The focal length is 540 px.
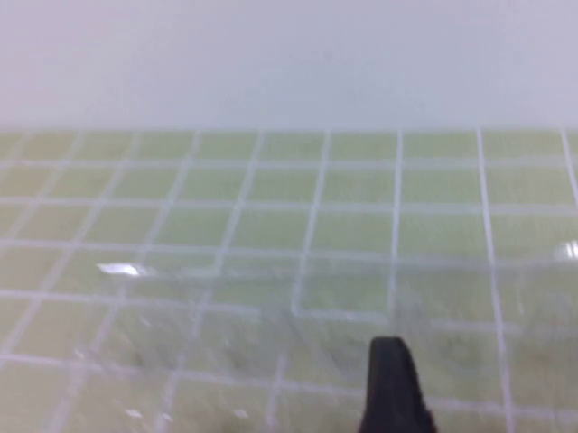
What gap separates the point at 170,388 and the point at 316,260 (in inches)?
4.06

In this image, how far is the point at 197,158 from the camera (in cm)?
39.3

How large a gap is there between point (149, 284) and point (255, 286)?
0.062 m

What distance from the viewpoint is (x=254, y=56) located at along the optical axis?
1.164 feet

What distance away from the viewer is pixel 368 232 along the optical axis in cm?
31.6

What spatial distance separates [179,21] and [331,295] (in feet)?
0.661

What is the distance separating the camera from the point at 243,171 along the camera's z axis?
37.3 cm

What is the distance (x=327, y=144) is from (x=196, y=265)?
0.429ft

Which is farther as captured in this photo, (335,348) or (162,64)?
(162,64)

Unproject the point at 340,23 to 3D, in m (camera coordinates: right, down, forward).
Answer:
(0.035, -0.118, 0.322)

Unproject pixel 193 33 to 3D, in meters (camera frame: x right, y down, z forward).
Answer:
(-0.057, -0.123, 0.354)

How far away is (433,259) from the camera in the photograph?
29.3cm

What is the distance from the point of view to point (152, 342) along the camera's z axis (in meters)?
0.278

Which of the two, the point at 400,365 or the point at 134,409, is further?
the point at 134,409

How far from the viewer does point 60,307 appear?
1.006ft

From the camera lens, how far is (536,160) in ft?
1.105

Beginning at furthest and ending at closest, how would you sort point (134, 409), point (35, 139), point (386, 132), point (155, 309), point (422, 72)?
1. point (35, 139)
2. point (386, 132)
3. point (422, 72)
4. point (155, 309)
5. point (134, 409)
